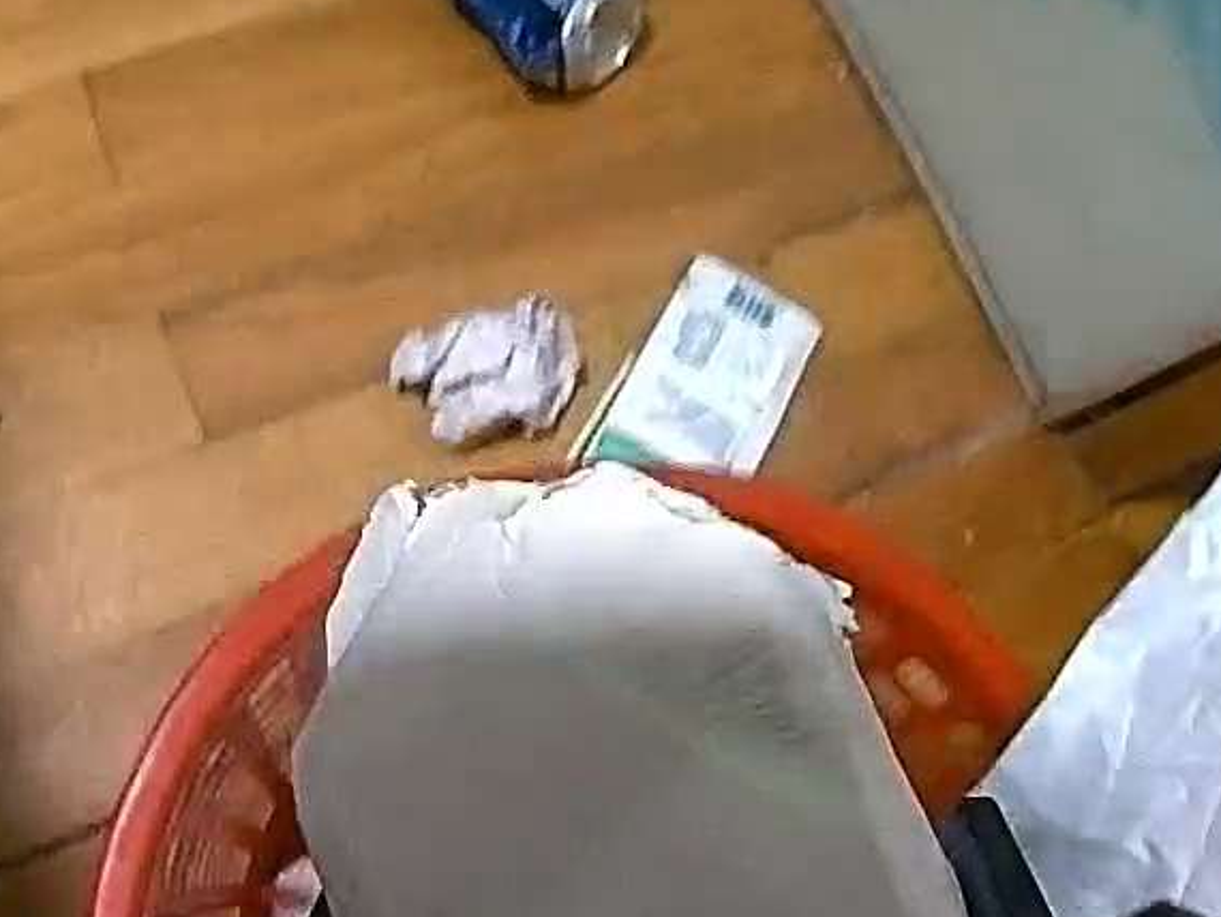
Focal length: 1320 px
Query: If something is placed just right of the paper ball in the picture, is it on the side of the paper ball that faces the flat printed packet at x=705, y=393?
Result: yes
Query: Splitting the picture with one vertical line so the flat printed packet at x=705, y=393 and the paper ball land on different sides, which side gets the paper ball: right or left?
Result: left
